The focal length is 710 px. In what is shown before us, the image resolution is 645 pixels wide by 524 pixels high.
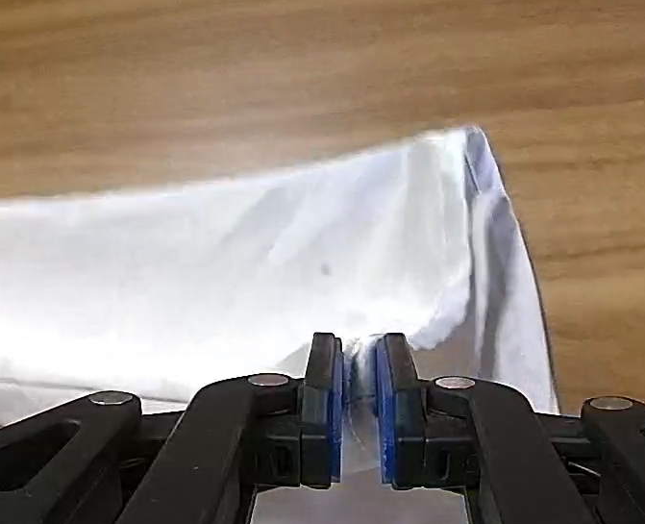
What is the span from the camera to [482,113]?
283 millimetres

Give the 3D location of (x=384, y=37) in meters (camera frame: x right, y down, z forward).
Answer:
(0.028, -0.100, 0.310)

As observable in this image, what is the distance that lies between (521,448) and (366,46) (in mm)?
261

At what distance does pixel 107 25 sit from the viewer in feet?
1.16

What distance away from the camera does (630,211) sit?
0.823 ft

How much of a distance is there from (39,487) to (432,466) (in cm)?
5.0

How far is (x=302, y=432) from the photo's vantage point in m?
0.09

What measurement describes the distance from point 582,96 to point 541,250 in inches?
2.90

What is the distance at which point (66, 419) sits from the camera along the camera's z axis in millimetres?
83

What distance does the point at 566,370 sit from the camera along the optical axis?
231 mm

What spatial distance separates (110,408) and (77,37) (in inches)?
12.53

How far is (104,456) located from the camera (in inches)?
3.03

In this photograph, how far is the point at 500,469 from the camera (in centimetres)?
7.3

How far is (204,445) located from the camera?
0.08 metres

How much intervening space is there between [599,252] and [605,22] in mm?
115

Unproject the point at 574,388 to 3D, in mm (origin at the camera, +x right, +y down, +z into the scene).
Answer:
(83, 44, 227)

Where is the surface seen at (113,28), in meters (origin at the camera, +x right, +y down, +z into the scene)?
(-0.111, -0.119, 0.353)
